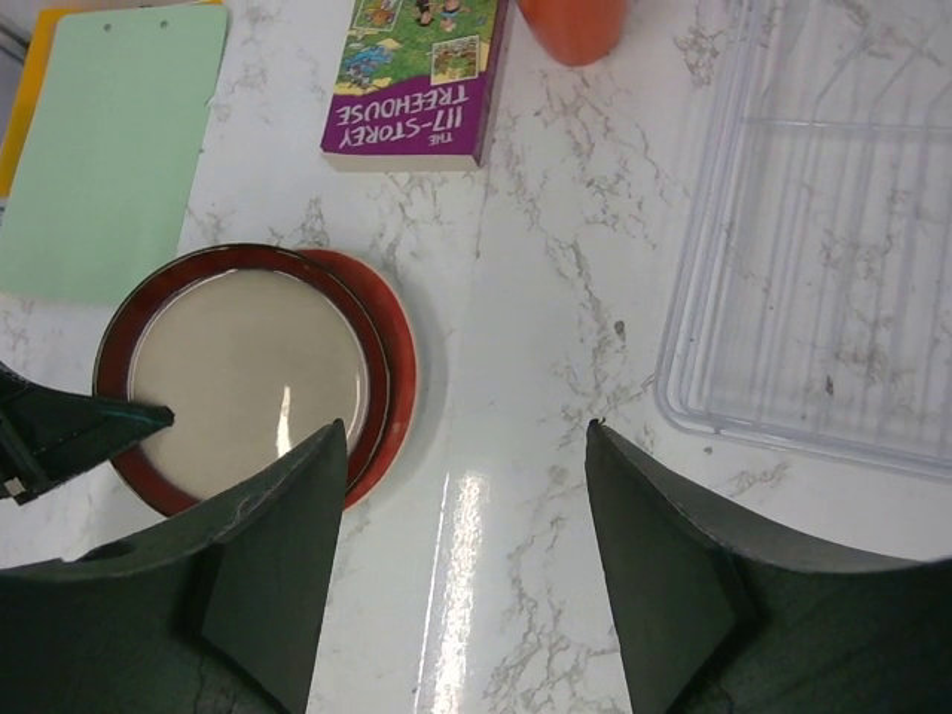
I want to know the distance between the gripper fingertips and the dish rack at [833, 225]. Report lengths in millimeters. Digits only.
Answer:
334
